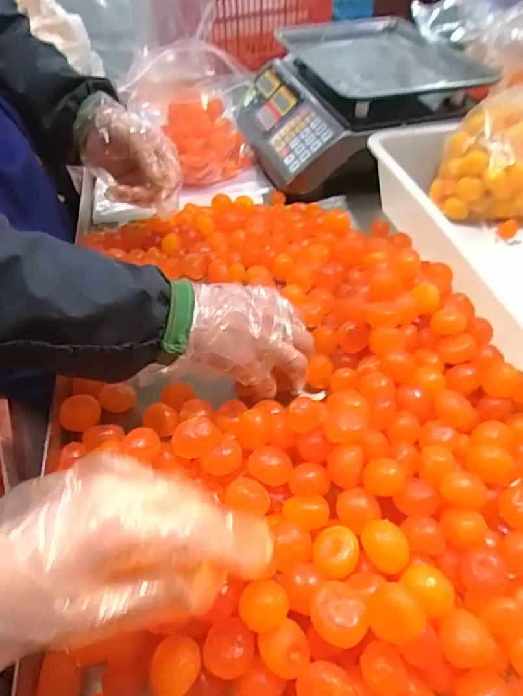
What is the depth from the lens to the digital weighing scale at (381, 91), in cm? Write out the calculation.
Edges: (270, 181), (492, 69)
Real size across the line of sight ≈ 40.2 cm
Apparent size = √((492 − 270)² + (181 − 69)²) = 249 px
Focal length ≈ 500 px
Distance from the camera = focal length × real size ÷ apparent size = 500 × 40.2 ÷ 249 = 80.7 cm
